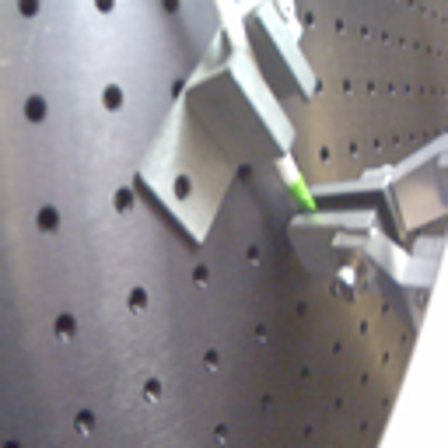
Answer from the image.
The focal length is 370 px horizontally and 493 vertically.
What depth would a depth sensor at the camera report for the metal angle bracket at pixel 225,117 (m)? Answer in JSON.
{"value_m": 0.120}

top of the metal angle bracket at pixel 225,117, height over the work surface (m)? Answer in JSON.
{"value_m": 0.029}

